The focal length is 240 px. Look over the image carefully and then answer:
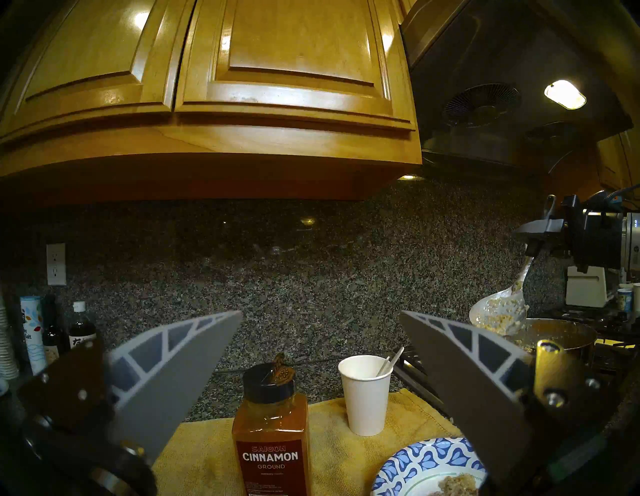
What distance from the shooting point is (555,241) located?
0.281 meters

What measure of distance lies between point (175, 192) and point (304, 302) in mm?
426

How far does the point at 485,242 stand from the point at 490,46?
2.151ft

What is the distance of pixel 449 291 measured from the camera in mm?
777

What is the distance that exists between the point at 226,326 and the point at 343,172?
0.432m

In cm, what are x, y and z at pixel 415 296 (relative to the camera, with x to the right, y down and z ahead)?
(30.2, 14.9, 74.5)

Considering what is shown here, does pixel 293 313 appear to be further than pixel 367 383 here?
Yes

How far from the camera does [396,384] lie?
512 millimetres

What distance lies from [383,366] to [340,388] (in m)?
0.178

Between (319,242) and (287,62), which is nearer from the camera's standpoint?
(287,62)

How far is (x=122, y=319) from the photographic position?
1.797ft

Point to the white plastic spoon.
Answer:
(392, 361)

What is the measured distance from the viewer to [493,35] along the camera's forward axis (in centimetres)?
32.4

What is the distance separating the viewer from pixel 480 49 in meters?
0.370

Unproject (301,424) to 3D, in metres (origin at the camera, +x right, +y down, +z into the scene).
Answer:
(-0.017, 0.173, 0.222)

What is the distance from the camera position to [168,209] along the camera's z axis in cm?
59.0

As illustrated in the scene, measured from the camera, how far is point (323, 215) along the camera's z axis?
0.687 metres
